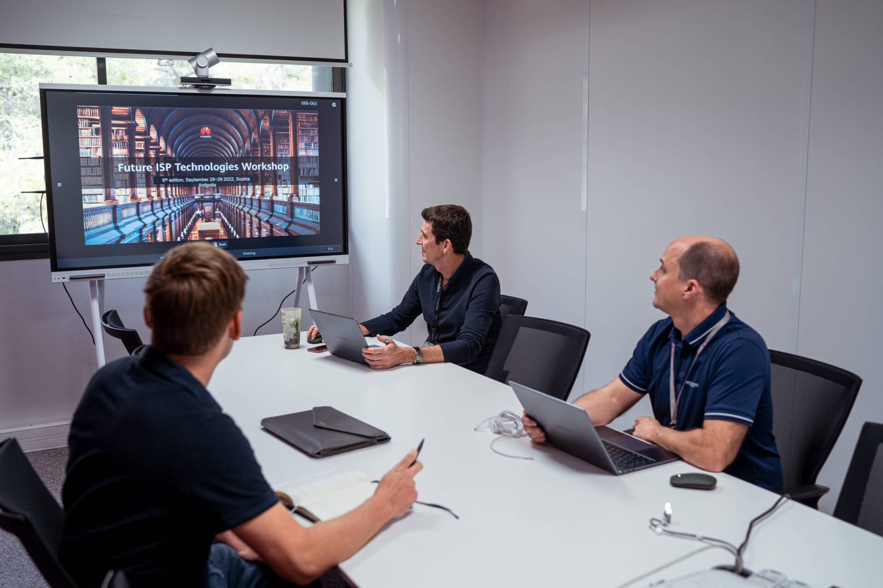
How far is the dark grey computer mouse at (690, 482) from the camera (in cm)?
160.7
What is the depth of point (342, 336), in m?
2.84
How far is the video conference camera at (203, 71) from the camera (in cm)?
413.3
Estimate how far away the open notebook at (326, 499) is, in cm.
157.7
